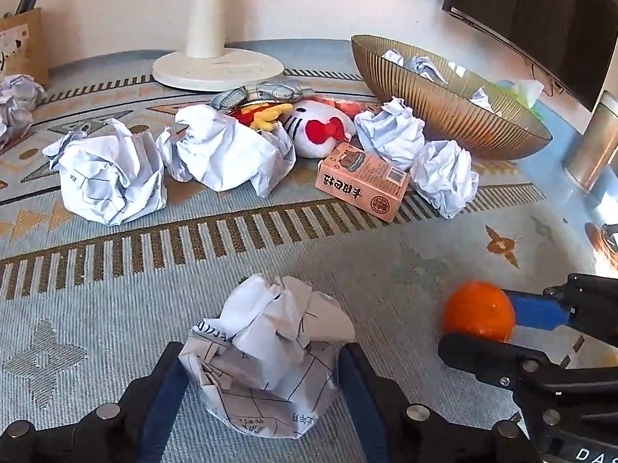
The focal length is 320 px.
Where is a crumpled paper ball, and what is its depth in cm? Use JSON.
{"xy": [270, 346], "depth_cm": 9.7}
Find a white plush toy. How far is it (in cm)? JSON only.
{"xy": [312, 125], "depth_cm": 19.6}
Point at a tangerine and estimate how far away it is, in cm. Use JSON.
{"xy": [478, 317], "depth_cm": 12.2}
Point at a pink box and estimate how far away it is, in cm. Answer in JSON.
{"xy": [362, 183], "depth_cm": 18.7}
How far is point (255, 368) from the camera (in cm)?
9.9
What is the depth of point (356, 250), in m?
0.177
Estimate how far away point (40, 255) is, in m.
0.149
